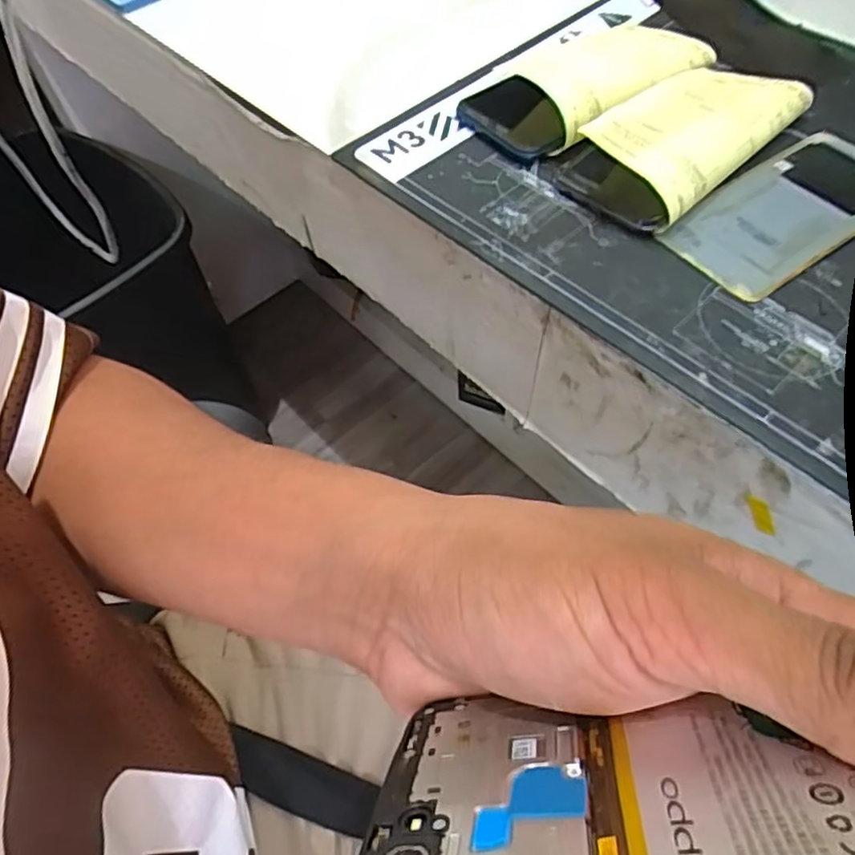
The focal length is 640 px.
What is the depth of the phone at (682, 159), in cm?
37.8
